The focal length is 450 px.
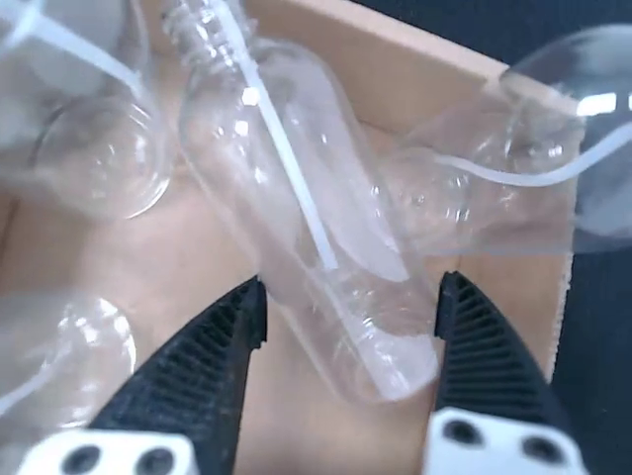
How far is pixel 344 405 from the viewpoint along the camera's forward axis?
15.4cm

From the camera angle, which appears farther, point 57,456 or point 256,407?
point 256,407

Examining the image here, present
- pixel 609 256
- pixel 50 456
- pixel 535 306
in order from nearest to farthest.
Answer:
pixel 50 456 → pixel 535 306 → pixel 609 256

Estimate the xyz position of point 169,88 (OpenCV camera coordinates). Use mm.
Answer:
(-49, -50, 149)

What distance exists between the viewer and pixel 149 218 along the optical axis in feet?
0.47

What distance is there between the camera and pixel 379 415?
0.16 meters

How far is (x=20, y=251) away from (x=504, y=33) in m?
0.19

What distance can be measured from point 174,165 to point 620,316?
0.571 feet

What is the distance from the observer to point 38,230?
138 mm

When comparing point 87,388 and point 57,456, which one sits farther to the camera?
point 87,388

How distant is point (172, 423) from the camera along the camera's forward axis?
83mm

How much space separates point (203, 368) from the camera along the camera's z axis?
95 mm

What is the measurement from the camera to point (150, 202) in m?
0.14

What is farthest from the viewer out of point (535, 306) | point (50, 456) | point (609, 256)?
point (609, 256)

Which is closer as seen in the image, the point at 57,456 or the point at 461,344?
the point at 57,456

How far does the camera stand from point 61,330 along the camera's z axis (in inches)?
5.45

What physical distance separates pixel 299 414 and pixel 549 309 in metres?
0.08

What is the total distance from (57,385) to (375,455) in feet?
0.35

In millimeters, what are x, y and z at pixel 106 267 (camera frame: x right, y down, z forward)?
(-66, 9, 141)

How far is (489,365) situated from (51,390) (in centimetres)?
12.6

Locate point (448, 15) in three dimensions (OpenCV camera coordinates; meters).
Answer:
(0.052, -0.087, 0.176)

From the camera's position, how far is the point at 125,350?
141 mm

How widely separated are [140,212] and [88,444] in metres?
0.08
